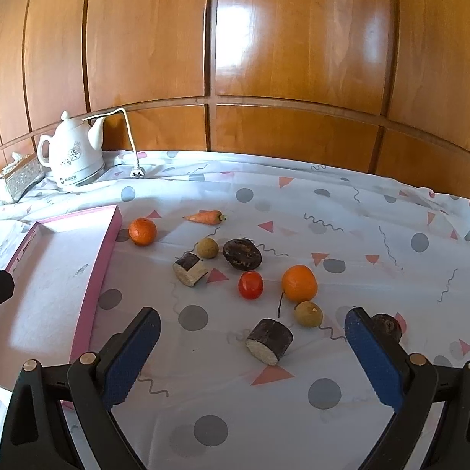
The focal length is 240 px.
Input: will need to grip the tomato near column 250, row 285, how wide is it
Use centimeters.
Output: approx. 2.7 centimeters
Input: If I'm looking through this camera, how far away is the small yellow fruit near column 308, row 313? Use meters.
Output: approx. 0.214 meters
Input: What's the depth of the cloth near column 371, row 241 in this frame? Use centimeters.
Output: approx. 33.6 centimeters
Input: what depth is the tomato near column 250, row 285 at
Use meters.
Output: approx. 0.239 meters
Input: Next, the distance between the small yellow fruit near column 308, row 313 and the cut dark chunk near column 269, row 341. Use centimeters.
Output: approx. 5.6 centimeters
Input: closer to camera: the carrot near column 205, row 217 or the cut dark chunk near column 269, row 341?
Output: the cut dark chunk
